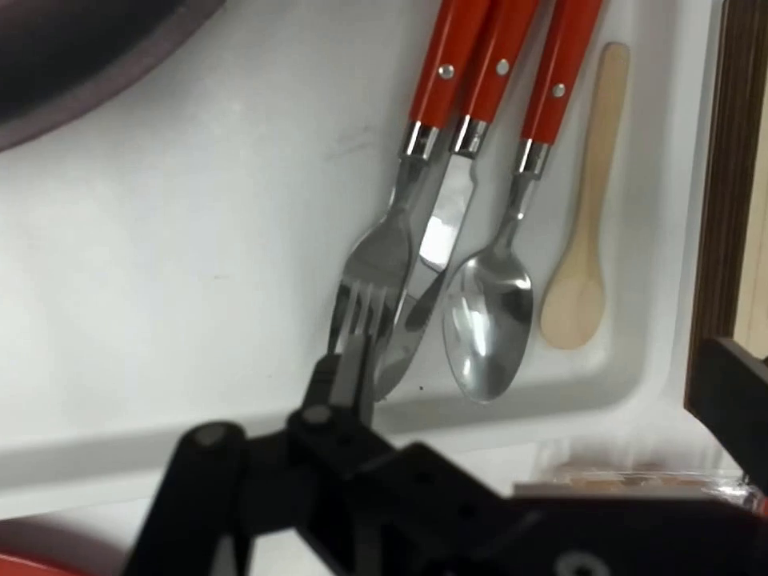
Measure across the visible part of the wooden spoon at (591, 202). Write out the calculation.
Actual size ≈ 12.5 cm
Opposite edges: (565, 349), (621, 43)
Size in the image = √((621 − 565)² + (349 − 43)²) = 311 px
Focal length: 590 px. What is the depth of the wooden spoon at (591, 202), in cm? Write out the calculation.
Depth = focal length × actual size / size in the image = 590 × 12.5 / 311 = 23.7 cm
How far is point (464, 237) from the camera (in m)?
0.240
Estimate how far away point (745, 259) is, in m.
0.232
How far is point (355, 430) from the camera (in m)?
0.111
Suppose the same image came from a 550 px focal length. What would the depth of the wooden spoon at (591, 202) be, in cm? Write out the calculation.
Depth = focal length × actual size / size in the image = 550 × 12.5 / 311 = 22.1 cm
